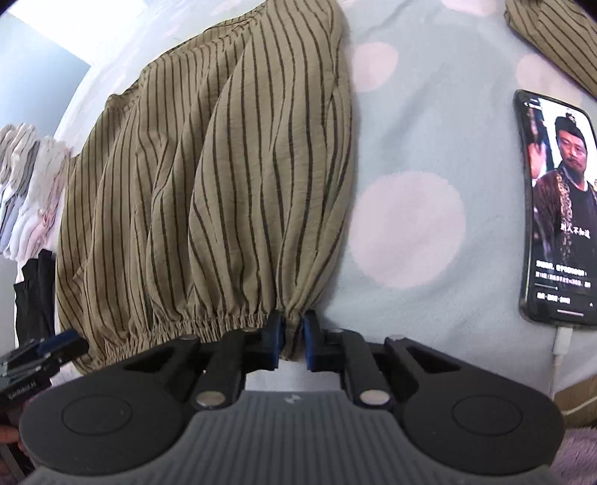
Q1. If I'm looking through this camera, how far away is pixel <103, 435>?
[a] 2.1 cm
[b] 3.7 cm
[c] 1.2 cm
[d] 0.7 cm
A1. [b] 3.7 cm

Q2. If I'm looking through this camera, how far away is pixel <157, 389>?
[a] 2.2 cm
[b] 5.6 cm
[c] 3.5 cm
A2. [b] 5.6 cm

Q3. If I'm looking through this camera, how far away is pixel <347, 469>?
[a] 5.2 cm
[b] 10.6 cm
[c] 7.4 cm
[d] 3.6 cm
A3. [d] 3.6 cm

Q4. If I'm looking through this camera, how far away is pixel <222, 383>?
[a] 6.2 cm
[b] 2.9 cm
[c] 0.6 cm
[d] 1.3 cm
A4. [a] 6.2 cm

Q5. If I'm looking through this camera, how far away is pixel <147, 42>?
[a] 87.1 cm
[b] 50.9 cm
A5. [b] 50.9 cm

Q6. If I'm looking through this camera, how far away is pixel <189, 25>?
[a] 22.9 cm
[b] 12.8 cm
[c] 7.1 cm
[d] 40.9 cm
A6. [d] 40.9 cm

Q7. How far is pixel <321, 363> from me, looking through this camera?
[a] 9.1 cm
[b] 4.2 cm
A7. [a] 9.1 cm

